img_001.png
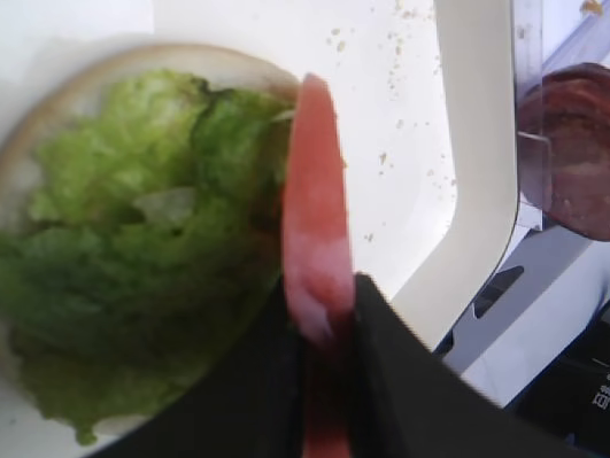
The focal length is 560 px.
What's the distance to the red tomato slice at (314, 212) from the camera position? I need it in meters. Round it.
Roughly 0.10 m
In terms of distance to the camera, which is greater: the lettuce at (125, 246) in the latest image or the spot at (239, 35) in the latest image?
The spot at (239, 35) in the latest image
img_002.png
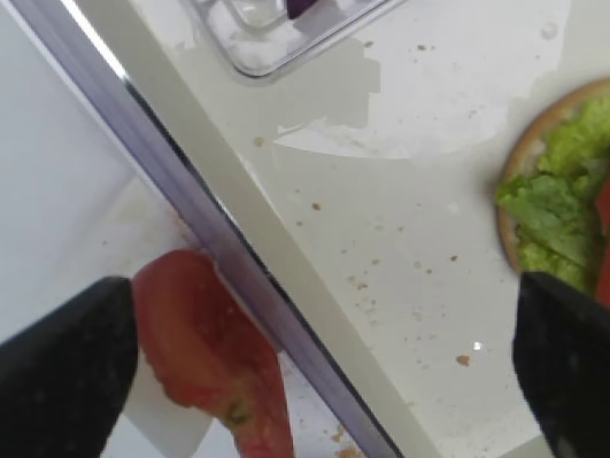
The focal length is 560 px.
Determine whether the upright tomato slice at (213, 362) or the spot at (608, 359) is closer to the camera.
The spot at (608, 359)
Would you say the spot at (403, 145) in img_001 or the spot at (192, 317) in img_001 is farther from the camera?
The spot at (403, 145) in img_001
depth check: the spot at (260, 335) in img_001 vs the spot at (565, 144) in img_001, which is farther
The spot at (565, 144) in img_001
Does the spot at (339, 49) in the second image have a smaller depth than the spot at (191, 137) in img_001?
No
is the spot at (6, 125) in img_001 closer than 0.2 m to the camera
Yes
